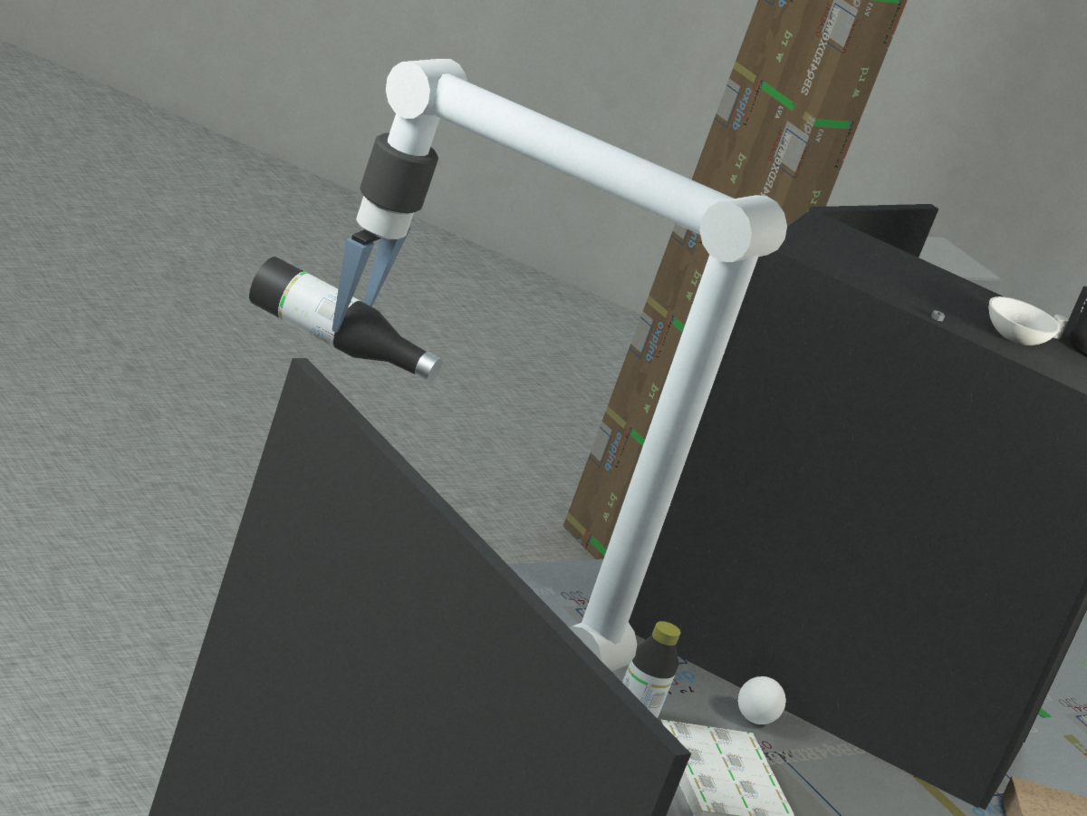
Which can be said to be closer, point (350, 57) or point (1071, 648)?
point (1071, 648)

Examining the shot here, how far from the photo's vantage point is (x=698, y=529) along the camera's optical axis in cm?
327.2

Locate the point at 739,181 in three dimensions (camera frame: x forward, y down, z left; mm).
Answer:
(4818, -401, -348)

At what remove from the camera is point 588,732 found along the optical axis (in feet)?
8.650

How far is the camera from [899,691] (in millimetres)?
3230

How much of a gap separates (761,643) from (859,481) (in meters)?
0.248

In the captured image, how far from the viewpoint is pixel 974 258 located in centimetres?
605.2

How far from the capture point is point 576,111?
621.2 cm

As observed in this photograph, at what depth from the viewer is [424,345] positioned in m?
5.768

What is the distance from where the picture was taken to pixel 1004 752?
3205mm

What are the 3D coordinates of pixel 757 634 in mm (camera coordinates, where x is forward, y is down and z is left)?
(3281, 273, -259)

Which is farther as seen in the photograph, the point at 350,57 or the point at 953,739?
the point at 350,57

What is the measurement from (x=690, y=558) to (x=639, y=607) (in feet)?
0.317

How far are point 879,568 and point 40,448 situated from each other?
2.088 metres

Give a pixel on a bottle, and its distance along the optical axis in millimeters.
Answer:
(317, 316), 3033 millimeters

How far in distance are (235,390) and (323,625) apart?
234.0 centimetres

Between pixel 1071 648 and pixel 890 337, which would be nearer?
pixel 890 337

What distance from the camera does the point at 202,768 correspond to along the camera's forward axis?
3196 millimetres
